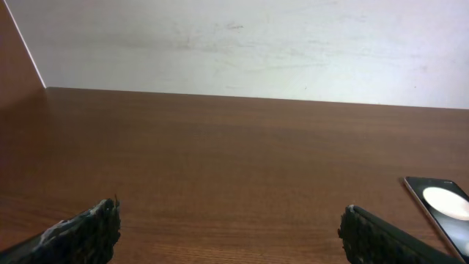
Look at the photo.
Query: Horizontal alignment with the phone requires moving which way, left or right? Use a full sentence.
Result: The side of the gripper that the phone is on is the right.
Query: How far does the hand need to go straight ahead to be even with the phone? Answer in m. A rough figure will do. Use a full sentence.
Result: Ignoring sideways offset, the phone is ahead of the fingertips along the gripper's pointing direction by 0.19 m.
